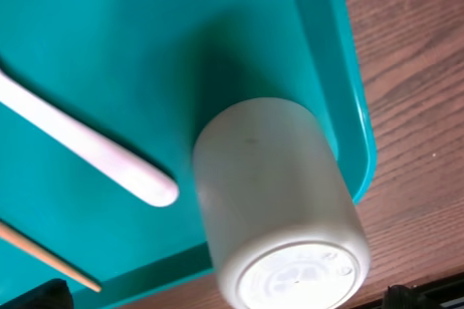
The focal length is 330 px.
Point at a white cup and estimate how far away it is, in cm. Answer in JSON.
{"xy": [290, 251], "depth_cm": 10.7}
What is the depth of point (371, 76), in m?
0.167
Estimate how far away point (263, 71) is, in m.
0.157
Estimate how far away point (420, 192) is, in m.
0.214
